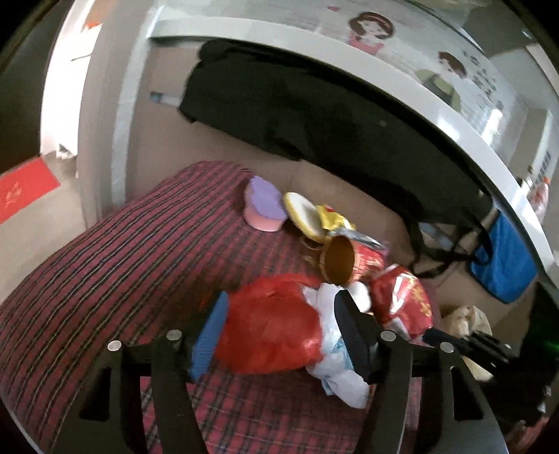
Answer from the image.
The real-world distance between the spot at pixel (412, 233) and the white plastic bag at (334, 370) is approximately 33.1 centimeters.
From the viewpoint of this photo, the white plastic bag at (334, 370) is 15.1 centimeters away.
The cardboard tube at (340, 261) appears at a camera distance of 29.2 centimeters.
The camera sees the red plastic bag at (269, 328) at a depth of 12.2 centimeters.
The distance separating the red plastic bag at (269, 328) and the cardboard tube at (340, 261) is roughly 19.4 centimeters.
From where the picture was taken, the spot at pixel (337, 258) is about 29.7 centimeters away.
